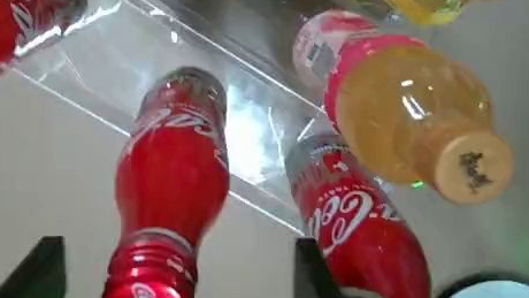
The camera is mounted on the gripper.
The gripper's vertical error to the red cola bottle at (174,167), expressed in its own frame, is 0.9 in up.
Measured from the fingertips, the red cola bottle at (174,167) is 1.3 in away.
